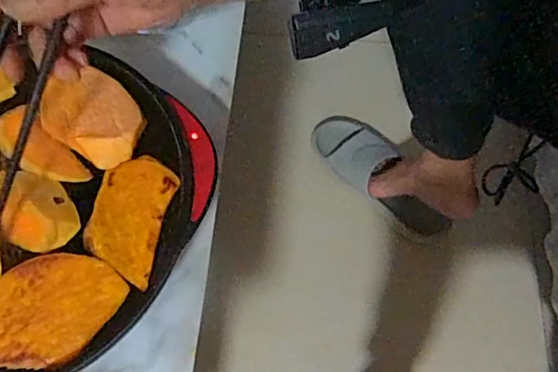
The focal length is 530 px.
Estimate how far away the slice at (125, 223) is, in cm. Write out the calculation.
Opposite edges: (150, 156), (114, 269)
Actual size ≈ 8.3 cm
Apparent size = √((150 − 114)² + (269 − 156)²) = 119 px
Depth = focal length × actual size ÷ apparent size = 530 × 8.3 ÷ 119 = 37.0 cm
